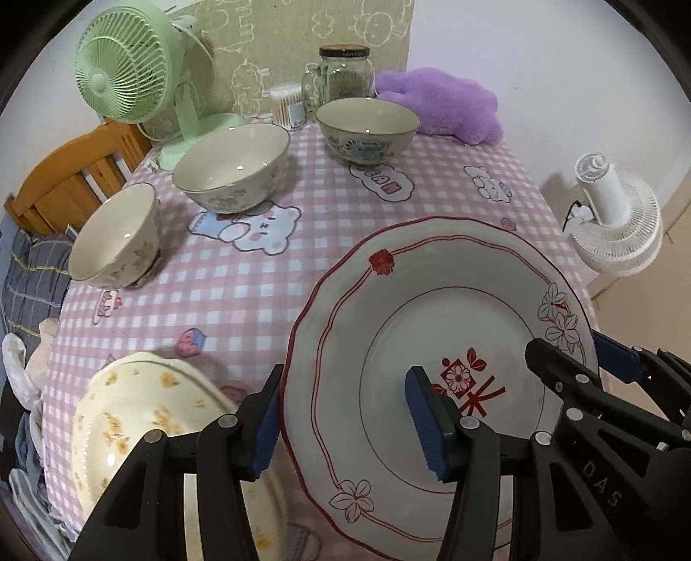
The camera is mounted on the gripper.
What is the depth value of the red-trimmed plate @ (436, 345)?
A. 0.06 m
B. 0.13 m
B.

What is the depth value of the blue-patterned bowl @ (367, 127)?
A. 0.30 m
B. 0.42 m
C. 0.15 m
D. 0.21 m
A.

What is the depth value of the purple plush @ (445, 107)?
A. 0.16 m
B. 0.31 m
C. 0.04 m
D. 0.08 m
B.

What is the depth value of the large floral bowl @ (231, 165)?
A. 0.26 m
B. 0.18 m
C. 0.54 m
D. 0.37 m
A.

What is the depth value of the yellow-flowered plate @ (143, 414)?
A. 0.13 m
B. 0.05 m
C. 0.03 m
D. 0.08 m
A.

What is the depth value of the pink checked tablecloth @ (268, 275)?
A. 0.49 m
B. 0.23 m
B.

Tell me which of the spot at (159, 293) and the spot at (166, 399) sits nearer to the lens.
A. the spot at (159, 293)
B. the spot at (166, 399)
B.

